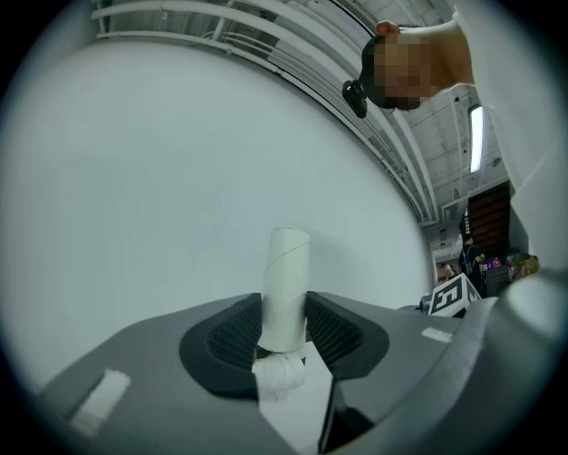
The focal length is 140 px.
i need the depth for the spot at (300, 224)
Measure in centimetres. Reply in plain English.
It's roughly 44.2 centimetres from the lens.
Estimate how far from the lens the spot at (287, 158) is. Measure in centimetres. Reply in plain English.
Depth: 50.4 centimetres.
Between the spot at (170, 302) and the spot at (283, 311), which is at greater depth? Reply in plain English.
It's the spot at (170, 302).
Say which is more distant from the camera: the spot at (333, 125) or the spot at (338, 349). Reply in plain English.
The spot at (333, 125) lies farther out.
